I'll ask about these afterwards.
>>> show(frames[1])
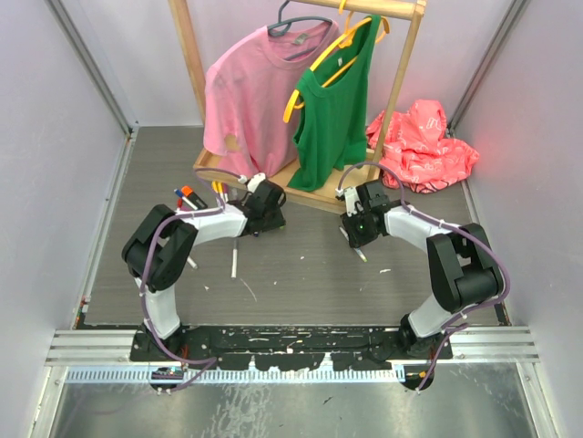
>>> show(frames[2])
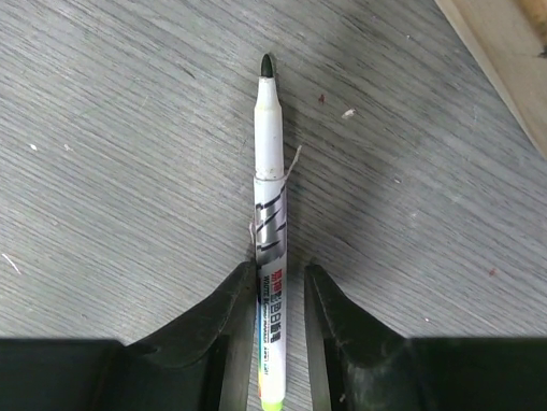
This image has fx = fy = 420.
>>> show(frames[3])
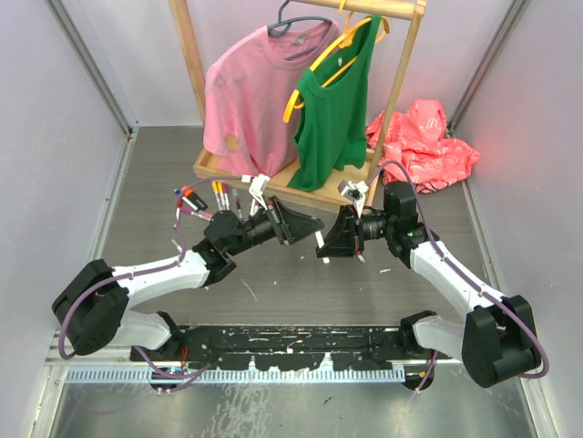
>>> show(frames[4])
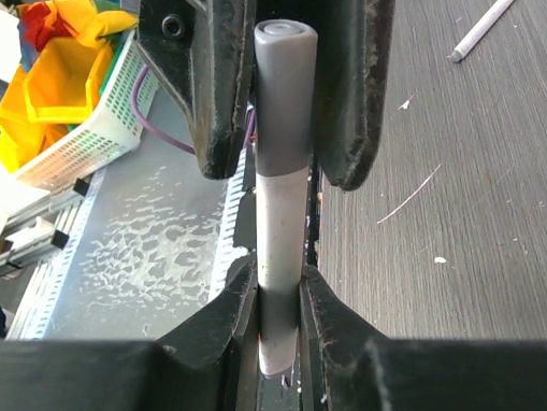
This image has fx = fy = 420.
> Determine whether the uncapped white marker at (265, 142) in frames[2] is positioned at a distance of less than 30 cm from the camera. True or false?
True
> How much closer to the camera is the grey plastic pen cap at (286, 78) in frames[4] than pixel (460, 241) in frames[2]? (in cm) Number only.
5.5
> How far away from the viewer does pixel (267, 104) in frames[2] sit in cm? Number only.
12.2
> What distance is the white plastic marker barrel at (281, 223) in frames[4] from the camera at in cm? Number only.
10.5
